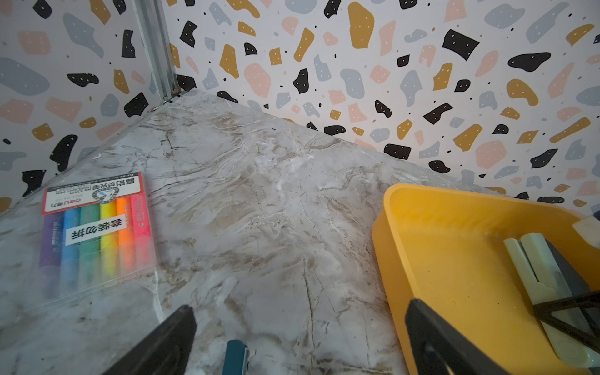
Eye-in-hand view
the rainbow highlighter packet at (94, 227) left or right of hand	left
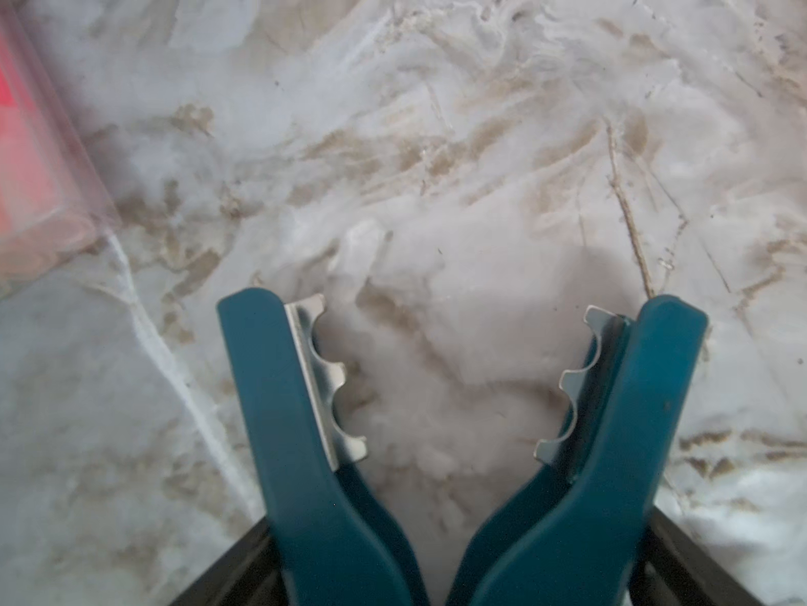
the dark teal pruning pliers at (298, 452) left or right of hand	left
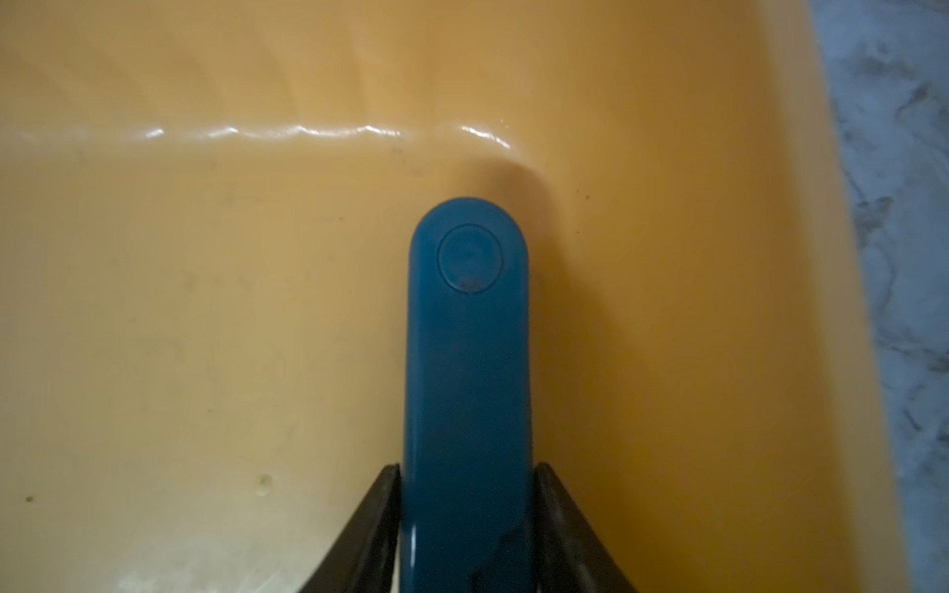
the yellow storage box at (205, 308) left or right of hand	left
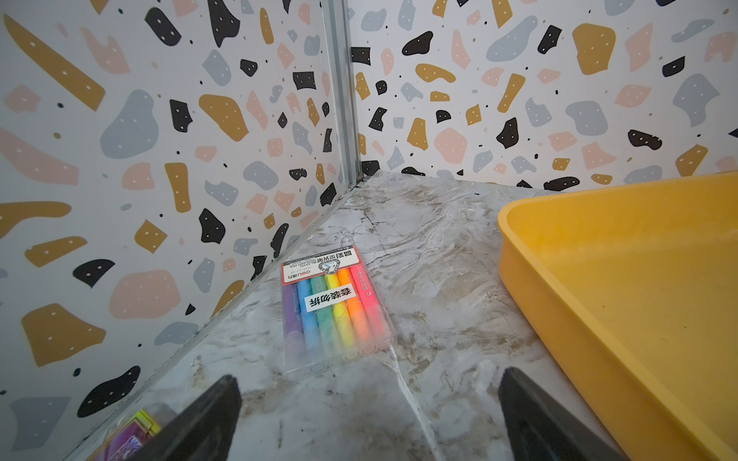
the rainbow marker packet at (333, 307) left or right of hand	left
